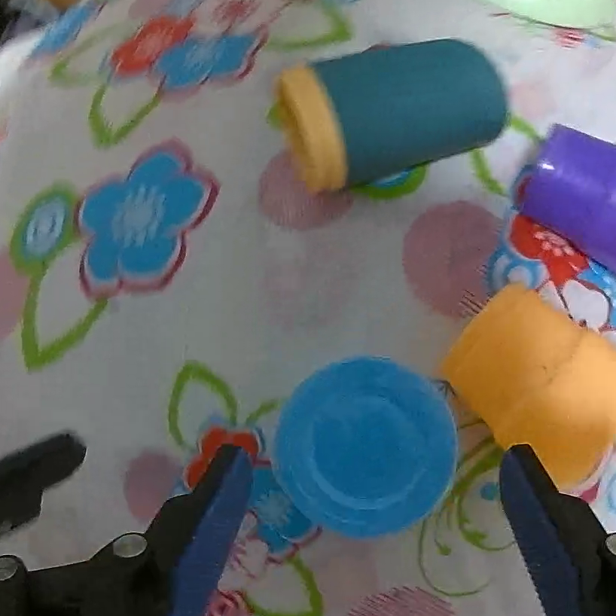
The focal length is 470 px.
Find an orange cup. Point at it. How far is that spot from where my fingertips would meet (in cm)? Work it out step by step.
Where the fingertips would meet: at (378, 462), depth: about 12.9 cm
Orange cup: at (547, 382), depth: about 15.9 cm
Ahead = object depth - fingertip depth = 15.9 - 12.9 = 3.0 cm
Right of the fingertips: about 6.1 cm
Down from the fingertips: about -1.9 cm
Straight-line distance = sqrt(ahead^2 + right^2 + down^2) = sqrt(3.0^2 + 6.1^2 + (-1.9)^2) = 7.1 cm
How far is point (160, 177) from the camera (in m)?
0.232
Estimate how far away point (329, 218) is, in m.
0.231
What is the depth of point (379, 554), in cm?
19.5
